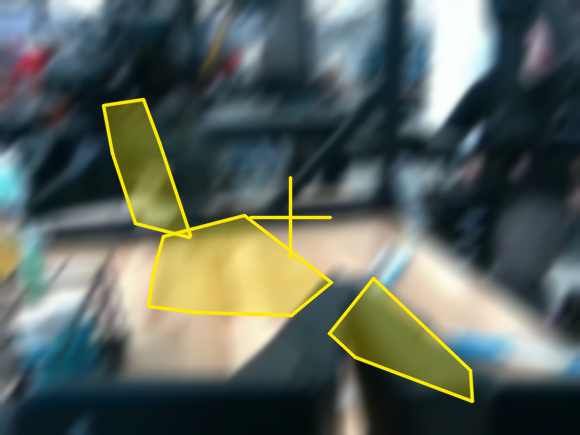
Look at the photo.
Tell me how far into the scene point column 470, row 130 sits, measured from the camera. 1444 millimetres
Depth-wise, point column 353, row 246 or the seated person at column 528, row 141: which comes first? point column 353, row 246
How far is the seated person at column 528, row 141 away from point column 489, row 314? 427 millimetres
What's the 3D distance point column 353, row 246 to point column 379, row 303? 526 millimetres
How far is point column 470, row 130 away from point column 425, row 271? 1106 millimetres
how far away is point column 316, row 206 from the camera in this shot 745 millimetres
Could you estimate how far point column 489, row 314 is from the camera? 426 millimetres
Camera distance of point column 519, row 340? 380 millimetres
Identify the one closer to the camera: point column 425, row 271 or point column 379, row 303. point column 379, row 303
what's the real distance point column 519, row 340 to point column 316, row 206 427 millimetres
